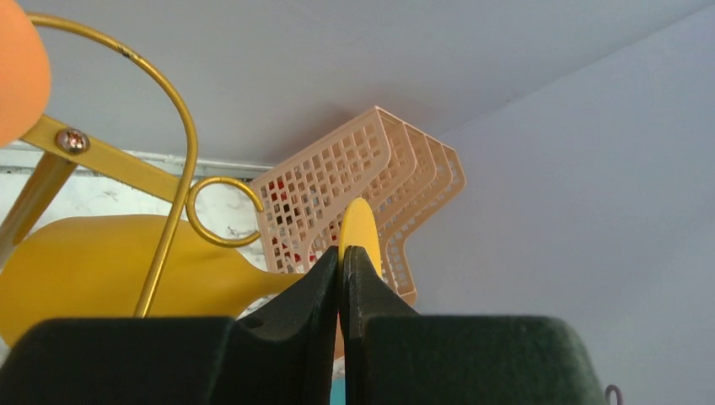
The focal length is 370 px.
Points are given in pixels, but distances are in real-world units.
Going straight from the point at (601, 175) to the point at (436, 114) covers 14.1 inches.
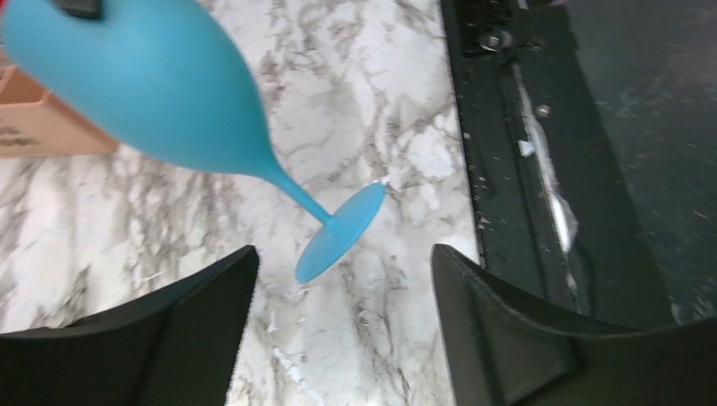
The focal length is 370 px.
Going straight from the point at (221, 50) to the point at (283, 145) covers 8.5 inches.
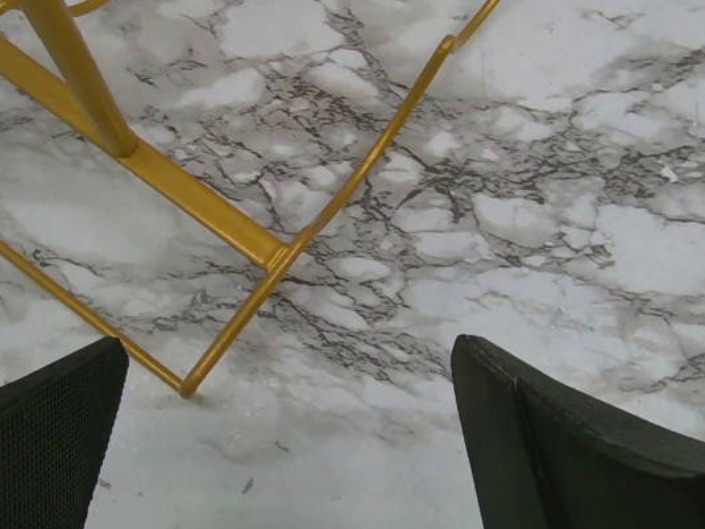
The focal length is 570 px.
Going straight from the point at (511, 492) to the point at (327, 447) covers 5.1 inches.
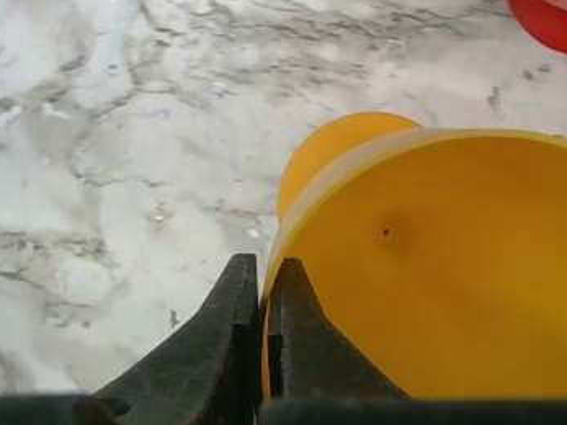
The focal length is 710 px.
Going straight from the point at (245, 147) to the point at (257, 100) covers 0.9 inches.
